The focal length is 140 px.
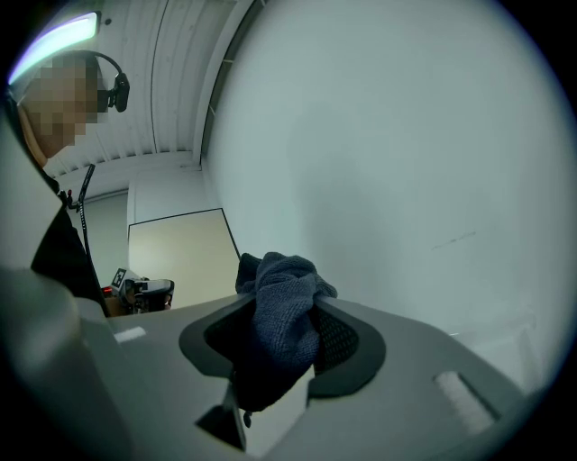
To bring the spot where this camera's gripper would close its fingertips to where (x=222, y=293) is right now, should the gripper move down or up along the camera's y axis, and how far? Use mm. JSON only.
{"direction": "down", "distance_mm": 446}

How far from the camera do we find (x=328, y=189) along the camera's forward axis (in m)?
0.381

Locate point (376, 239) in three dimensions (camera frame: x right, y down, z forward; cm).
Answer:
(22.5, 2.9, 29.7)

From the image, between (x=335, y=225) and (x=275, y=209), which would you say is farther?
(x=275, y=209)

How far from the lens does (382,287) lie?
29.1 centimetres

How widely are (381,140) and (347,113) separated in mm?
122

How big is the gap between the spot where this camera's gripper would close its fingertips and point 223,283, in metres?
1.056

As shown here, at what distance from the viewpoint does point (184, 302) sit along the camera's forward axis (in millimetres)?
772

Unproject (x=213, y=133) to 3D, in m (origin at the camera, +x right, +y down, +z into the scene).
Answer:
(-0.829, -1.104, 1.293)

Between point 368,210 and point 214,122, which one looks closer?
point 368,210

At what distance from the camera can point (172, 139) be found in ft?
4.313

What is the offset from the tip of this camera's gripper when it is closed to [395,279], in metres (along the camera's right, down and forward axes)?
(0.275, 0.071, 0.159)

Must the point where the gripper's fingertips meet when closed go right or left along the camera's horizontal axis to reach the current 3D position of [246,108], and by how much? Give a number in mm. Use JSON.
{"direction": "left", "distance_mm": 225}

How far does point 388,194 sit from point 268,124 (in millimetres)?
577

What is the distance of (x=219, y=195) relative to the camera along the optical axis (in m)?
1.319

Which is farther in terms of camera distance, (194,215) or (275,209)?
(194,215)

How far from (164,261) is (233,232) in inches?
24.51

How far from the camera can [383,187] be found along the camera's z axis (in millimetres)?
262

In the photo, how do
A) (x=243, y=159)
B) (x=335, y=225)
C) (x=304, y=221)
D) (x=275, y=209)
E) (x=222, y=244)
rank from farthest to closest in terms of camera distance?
(x=222, y=244), (x=243, y=159), (x=275, y=209), (x=304, y=221), (x=335, y=225)

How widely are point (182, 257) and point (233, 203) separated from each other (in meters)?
0.596

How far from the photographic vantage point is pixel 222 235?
1.179 m

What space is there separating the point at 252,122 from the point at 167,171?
5.563 feet

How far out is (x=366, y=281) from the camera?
0.330m

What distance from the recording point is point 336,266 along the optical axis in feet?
1.328

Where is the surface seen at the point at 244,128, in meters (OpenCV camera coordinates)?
(-0.244, -0.616, 0.710)

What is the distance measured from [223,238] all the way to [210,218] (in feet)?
0.799

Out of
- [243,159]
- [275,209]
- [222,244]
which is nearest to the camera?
[275,209]
